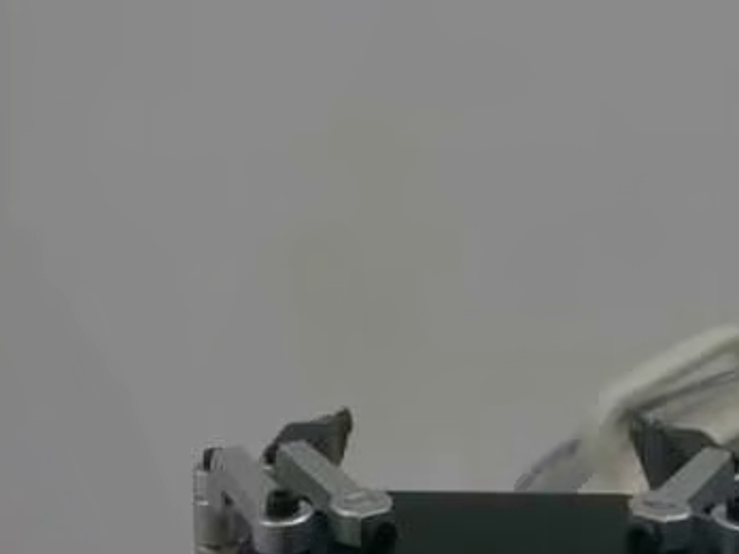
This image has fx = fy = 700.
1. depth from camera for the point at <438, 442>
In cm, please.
about 71.5 cm
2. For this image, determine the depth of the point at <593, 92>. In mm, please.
about 708 mm
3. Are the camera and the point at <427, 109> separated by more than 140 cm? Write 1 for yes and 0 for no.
0
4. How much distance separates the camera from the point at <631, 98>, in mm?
about 709 mm
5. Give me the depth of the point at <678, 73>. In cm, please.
about 70.9 cm
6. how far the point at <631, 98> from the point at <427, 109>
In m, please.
about 0.219 m
